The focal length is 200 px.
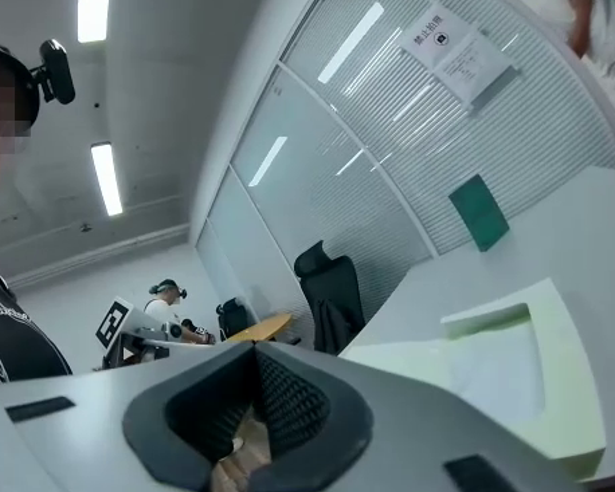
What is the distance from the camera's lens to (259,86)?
1.421 metres

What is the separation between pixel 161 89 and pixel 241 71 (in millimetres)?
1302

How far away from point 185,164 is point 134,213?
1.400m

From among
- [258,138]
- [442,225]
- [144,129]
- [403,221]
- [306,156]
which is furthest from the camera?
[144,129]

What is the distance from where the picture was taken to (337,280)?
125.4 centimetres

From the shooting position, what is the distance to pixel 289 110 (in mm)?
1378

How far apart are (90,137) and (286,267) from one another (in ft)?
10.560

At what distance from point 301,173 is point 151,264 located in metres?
3.490

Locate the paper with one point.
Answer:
(497, 376)

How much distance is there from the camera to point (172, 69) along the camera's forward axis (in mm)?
1647

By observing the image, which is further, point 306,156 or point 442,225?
point 306,156

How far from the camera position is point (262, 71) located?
1358 mm

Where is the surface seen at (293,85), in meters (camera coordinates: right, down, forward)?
(-0.050, -1.181, 1.275)

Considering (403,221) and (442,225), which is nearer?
(442,225)

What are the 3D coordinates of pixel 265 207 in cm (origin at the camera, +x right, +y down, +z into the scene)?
(-40.2, -38.1, 192.2)

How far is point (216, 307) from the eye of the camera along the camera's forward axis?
3.455 metres

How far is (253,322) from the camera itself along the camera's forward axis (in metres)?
2.815

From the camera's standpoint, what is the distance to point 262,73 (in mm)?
1363
